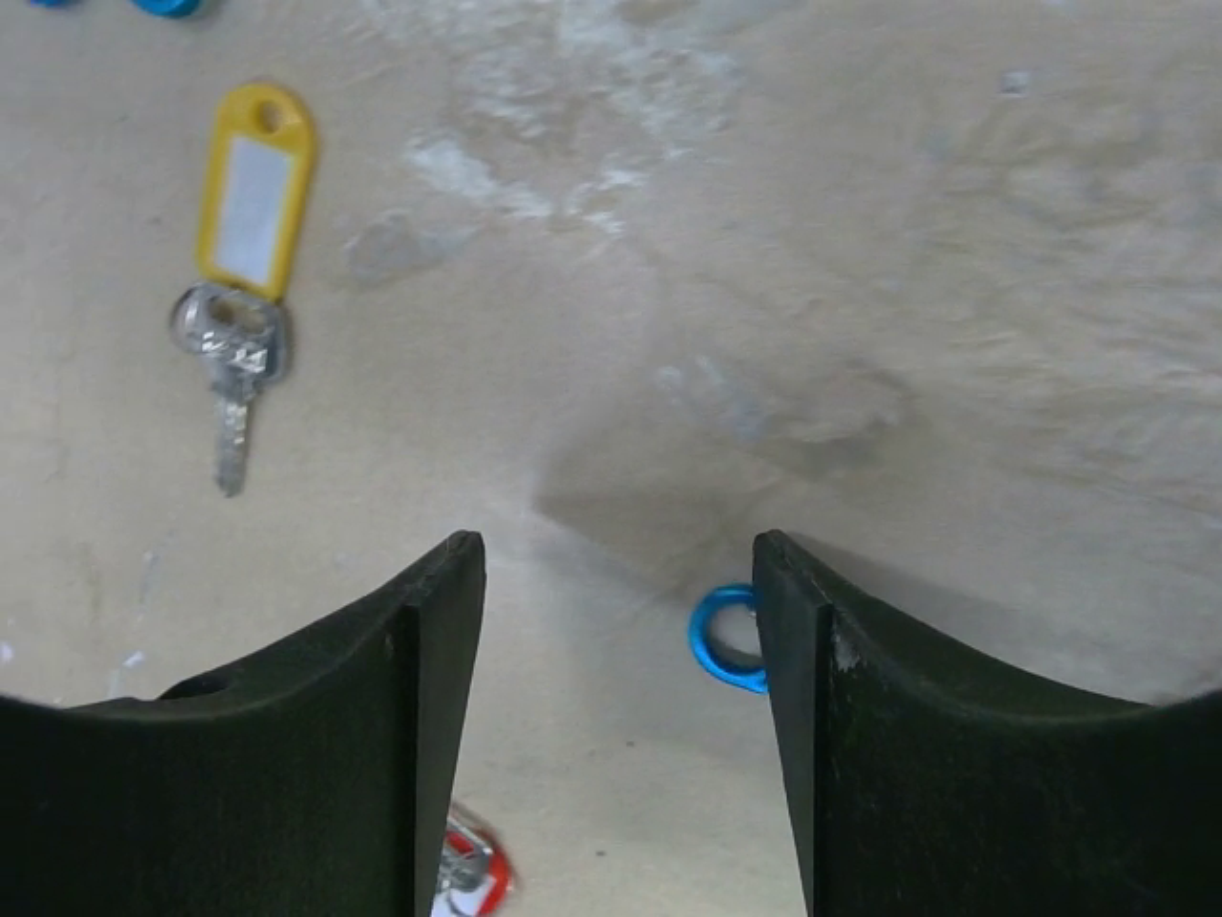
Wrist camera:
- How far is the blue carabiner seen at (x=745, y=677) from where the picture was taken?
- The depth is 0.160 meters.
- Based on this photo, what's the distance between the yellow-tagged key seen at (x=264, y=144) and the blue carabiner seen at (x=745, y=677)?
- It comes to 0.153 meters.
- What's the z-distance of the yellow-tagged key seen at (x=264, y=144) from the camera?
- Maybe 0.159 meters.
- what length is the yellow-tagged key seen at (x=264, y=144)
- Roughly 0.044 meters at its longest.
